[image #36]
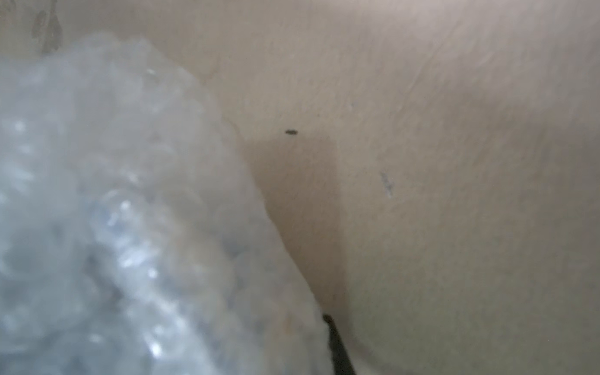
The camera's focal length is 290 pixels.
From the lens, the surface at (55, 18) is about 17.8 cm away.
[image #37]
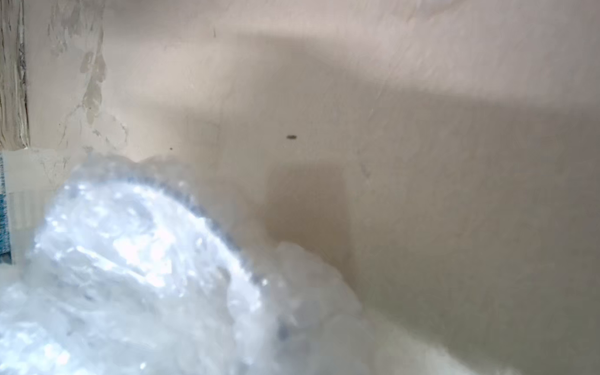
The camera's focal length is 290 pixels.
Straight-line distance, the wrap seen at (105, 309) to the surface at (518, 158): 13.0 cm.
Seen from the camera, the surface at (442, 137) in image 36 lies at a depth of 7.7 cm.
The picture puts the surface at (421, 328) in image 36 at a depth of 8.9 cm.
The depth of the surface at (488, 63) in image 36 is 6.9 cm.
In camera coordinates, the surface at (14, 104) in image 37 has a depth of 32.7 cm.
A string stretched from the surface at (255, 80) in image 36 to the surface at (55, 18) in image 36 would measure 16.8 cm.
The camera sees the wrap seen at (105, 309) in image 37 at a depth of 9.1 cm.
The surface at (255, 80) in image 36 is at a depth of 10.5 cm.
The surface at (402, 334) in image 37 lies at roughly 11.1 cm from the camera.
